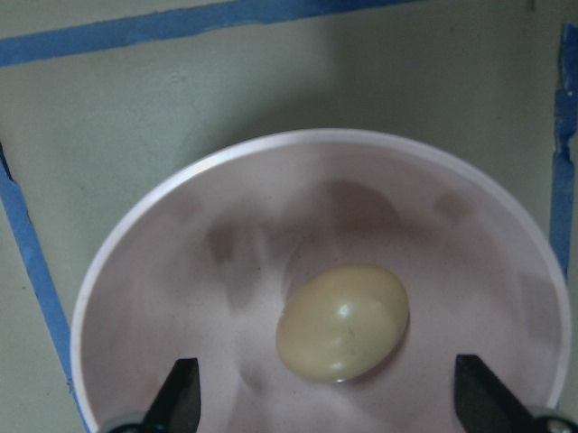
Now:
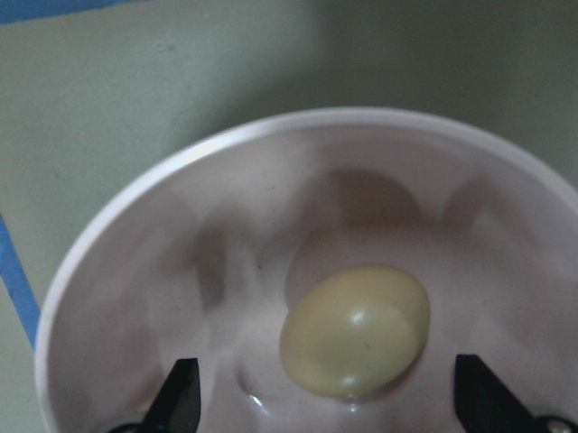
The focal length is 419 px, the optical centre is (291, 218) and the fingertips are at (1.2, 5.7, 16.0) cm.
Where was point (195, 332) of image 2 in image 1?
[201, 327]
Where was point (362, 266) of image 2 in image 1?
[349, 265]
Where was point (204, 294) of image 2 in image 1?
[210, 292]
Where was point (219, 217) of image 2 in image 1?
[227, 220]
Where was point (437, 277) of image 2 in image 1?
[415, 276]
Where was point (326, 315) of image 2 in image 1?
[316, 308]
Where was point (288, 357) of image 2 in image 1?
[283, 346]
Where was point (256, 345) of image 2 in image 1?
[256, 339]
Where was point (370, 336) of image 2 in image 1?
[355, 324]
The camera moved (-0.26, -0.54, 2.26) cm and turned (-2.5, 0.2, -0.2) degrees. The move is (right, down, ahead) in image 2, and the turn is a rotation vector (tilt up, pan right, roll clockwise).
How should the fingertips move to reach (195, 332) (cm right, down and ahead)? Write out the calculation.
Same point in image 1: (201, 327)
Lens distortion: small
Without the rotation = (201, 327) rotated by (2.5, -0.2, 0.2) degrees = (200, 307)
Parallax in y = 307 - 332 = -25 px
Pixels from centre = 307 - 218 = 89 px
Depth = (focal length · move down - pixels from centre · move ahead) / parallax = (419 · (-0.54) - 89 · 2.26) / (-25) = (-226.26 - 201.14) / (-25) = -427.4 / (-25) = 17.1 cm
Right of the camera = (x - centre x) · depth / focal length = (195 - 291) · 17.1 / 419 = -3.9 cm
Down from the camera = (y - centre y) · depth / focal length = (332 - 218) · 17.1 / 419 = 4.7 cm
From the fingertips = (right, down, depth) - fingertips = (-3.9, 4.7, 17.1) - (1.2, 5.7, 16.0) = (-5.1, -1.0, 1.1) cm
Is that point where the fingertips would close? no
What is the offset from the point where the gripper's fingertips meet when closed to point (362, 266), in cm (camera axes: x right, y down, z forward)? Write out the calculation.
Same point in image 1: (349, 265)
Lens distortion: small
Without the rotation = (349, 265) rotated by (2.5, -0.2, 0.2) degrees = (347, 247)
Parallax in y = 247 - 266 = -19 px
Pixels from centre = 247 - 218 = 29 px
Depth = (focal length · move down - pixels from centre · move ahead) / parallax = (419 · (-0.54) - 29 · 2.26) / (-19) = (-226.26 - 65.54) / (-19) = -291.8 / (-19) = 15.4 cm
Right of the camera = (x - centre x) · depth / focal length = (362 - 291) · 15.4 / 419 = 2.6 cm
Down from the camera = (y - centre y) · depth / focal length = (266 - 218) · 15.4 / 419 = 1.8 cm
From the fingertips = (right, down, depth) - fingertips = (2.6, 1.8, 15.4) - (1.2, 5.7, 16.0) = (1.4, -3.9, -0.6) cm
Is that point where the fingertips would close? no
